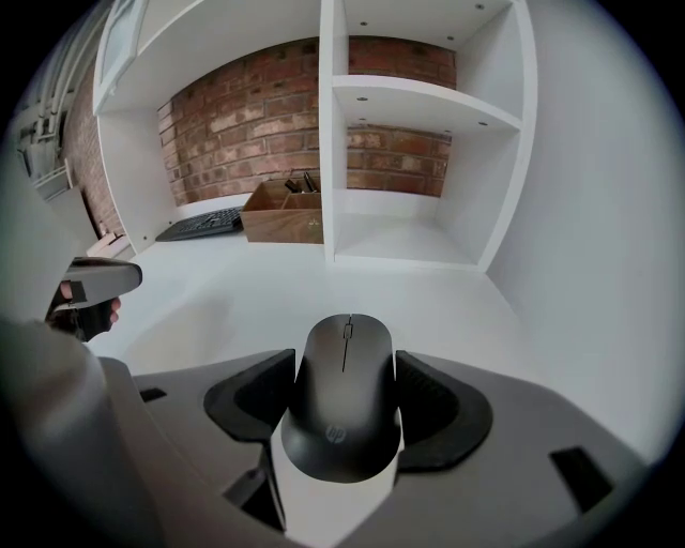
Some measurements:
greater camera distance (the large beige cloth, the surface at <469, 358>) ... Not in the image.
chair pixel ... Not found.
